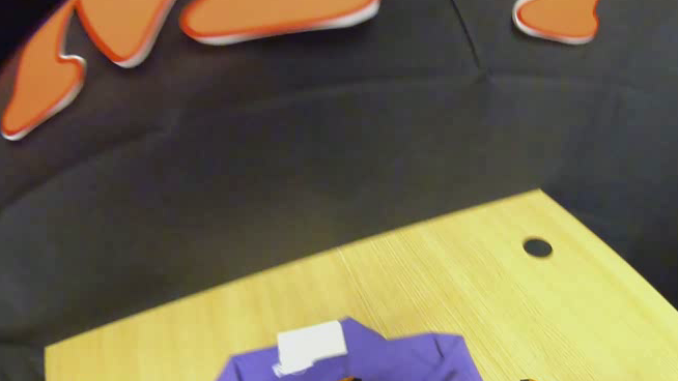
<question>Work out how far pixel (197, 218) is from the camera's viewpoint. Give it in inches.</question>
<answer>15.4 in</answer>
<question>Which sits closer to the camera, pixel (306, 232) or pixel (218, 136), in this frame?</question>
<answer>pixel (218, 136)</answer>
<question>How far into the scene is pixel (251, 291), counting from the camera? Give it in inches.</question>
<answer>19.3 in</answer>
<question>From where the camera stands, is pixel (260, 31) or pixel (508, 115) closer?</question>
<answer>pixel (260, 31)</answer>
<question>Less than 6 in between the lens and pixel (529, 306)? Write 1 for yes and 0 for no.</question>
<answer>0</answer>
<question>how far is it pixel (529, 306) to pixel (251, 291)
Give it in inches.</question>
<answer>16.6 in</answer>
<question>Using depth, how far is pixel (197, 218) from pixel (218, 136)? Give it in inches.</question>
<answer>5.0 in</answer>
